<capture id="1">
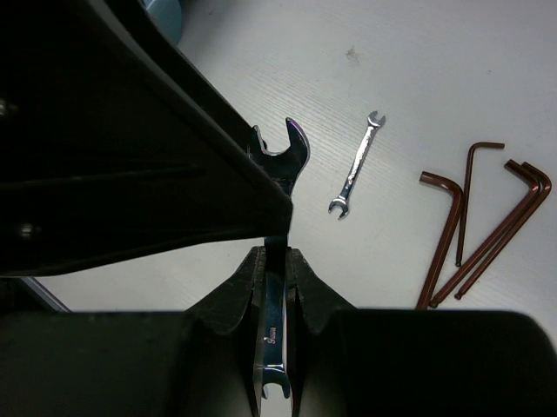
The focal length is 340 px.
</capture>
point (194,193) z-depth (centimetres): 9.7
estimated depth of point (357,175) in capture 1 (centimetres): 36.1
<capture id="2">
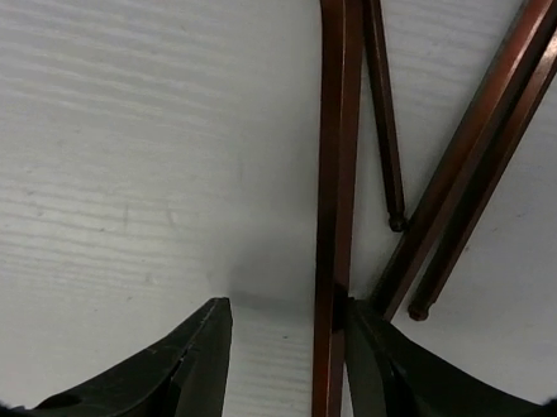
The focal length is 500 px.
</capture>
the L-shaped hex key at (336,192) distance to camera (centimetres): 13.9
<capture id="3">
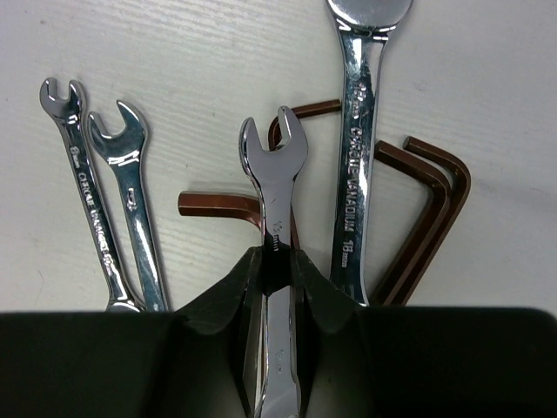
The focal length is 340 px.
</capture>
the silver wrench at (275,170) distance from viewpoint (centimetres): 13.2
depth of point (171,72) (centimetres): 13.8
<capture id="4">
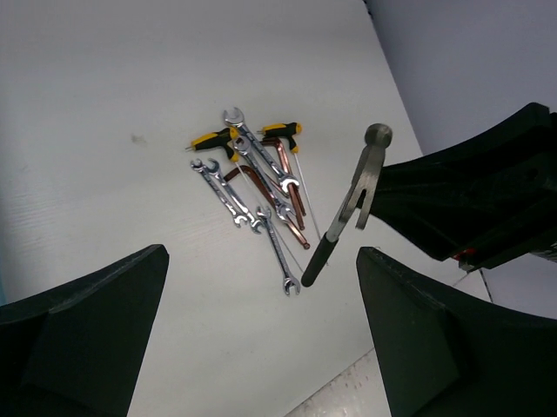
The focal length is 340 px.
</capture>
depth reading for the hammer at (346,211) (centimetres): 21.6
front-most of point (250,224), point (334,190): point (250,224)
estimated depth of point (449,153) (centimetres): 21.9
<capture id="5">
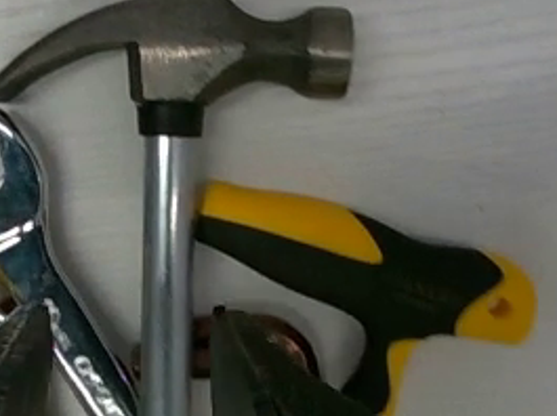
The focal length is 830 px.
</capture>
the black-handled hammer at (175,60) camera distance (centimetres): 17.9
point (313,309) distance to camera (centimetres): 20.6
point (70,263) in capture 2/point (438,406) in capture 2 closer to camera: point (438,406) in capture 2
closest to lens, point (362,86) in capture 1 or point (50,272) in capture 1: point (50,272) in capture 1
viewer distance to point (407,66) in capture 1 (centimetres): 36.4
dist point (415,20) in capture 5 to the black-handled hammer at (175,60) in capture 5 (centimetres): 5.6
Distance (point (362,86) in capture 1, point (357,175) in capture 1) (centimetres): 10.0
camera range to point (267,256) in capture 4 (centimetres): 52.3
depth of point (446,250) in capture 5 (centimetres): 19.6
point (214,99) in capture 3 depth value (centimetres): 14.0
